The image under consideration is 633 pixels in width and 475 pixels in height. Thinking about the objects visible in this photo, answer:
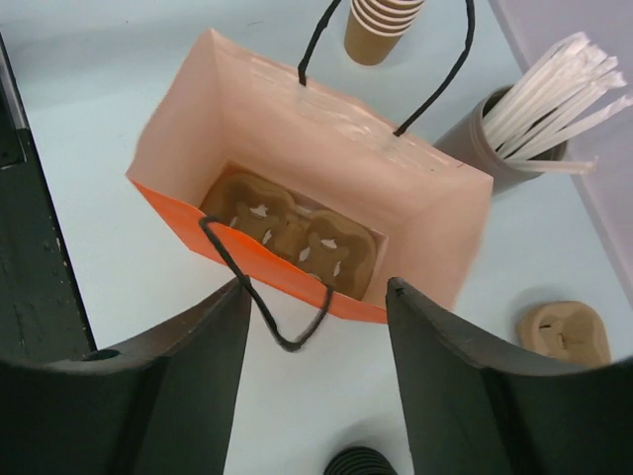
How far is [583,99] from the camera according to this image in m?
0.40

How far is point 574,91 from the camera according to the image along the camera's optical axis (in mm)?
395

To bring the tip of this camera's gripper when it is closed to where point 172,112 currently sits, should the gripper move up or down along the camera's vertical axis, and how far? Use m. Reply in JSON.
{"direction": "up", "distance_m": 0.102}

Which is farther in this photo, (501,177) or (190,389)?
(501,177)

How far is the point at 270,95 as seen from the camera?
0.942 feet

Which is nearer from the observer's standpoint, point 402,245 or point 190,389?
point 190,389

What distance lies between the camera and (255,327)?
47.0 centimetres

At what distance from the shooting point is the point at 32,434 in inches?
1.67

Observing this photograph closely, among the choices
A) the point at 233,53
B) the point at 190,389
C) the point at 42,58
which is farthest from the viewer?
the point at 42,58

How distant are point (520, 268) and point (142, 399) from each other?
1.913 feet

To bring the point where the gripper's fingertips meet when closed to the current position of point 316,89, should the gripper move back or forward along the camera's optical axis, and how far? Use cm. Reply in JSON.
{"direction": "forward", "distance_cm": 11.7}

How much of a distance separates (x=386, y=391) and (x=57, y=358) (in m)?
0.38

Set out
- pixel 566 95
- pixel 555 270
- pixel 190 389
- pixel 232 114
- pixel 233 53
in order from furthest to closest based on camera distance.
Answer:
pixel 555 270 > pixel 566 95 > pixel 232 114 > pixel 233 53 > pixel 190 389

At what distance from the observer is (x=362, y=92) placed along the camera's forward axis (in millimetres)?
554

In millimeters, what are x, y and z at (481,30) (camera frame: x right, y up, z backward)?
(259, 339, -617)

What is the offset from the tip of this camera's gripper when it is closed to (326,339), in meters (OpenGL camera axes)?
(0.009, -0.107, -0.333)

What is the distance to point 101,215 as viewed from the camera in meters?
0.46

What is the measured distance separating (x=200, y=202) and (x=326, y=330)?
0.713 ft

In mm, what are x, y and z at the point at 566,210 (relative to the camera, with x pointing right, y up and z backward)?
(375, 46, -585)

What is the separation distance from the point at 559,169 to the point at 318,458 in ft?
1.34

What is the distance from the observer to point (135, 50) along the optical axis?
50.4cm

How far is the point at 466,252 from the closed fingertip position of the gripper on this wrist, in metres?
0.15

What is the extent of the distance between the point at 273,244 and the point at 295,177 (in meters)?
0.09

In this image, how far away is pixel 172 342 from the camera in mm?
83

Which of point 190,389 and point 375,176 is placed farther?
point 375,176

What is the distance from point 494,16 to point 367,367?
1.942 feet

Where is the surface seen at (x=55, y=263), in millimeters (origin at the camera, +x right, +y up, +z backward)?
(-304, -27, -439)
